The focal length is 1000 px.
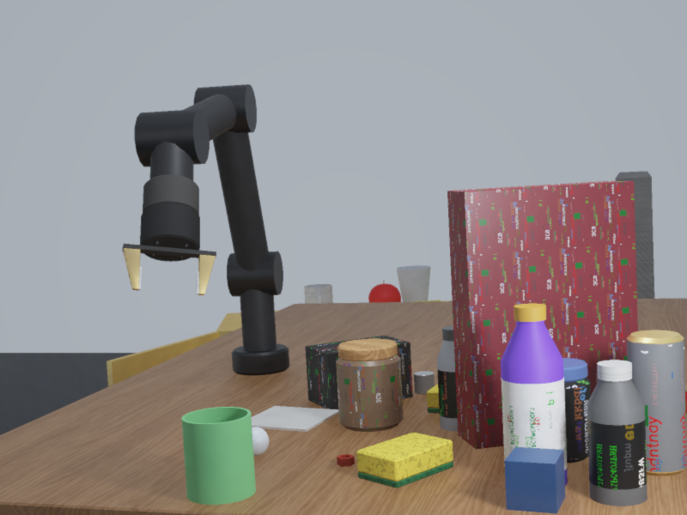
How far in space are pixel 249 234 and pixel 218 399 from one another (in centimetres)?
26.0

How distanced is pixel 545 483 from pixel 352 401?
34.3 cm

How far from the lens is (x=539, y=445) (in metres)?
0.930

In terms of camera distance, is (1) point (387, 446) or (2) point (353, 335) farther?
(2) point (353, 335)

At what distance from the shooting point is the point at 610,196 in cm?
109.2

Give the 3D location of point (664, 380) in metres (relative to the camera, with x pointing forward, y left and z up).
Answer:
(0.947, -0.304, -0.117)

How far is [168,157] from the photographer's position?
1201 millimetres

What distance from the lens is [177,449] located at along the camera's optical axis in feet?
3.758

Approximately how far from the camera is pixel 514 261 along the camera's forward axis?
1074 mm

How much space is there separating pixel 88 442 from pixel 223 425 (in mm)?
325

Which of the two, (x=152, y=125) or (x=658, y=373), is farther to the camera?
(x=152, y=125)

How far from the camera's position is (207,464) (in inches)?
37.15

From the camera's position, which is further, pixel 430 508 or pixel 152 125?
pixel 152 125

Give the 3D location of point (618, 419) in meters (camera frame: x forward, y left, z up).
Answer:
(0.876, -0.241, -0.142)

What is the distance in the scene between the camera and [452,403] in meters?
1.156

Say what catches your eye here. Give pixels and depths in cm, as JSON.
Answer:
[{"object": "sponge", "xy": [404, 459], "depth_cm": 97.0}, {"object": "box", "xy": [538, 263], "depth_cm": 108.0}, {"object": "jar", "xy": [369, 384], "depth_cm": 116.5}, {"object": "nut", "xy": [345, 460], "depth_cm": 104.4}]

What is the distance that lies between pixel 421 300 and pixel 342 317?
0.602m

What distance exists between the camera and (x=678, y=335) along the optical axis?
3.142 feet
